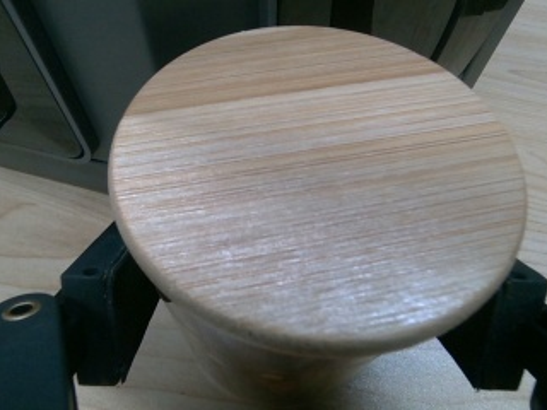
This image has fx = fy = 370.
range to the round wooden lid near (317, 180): 5 cm
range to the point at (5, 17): 8 cm
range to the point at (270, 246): 5 cm
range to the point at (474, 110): 6 cm
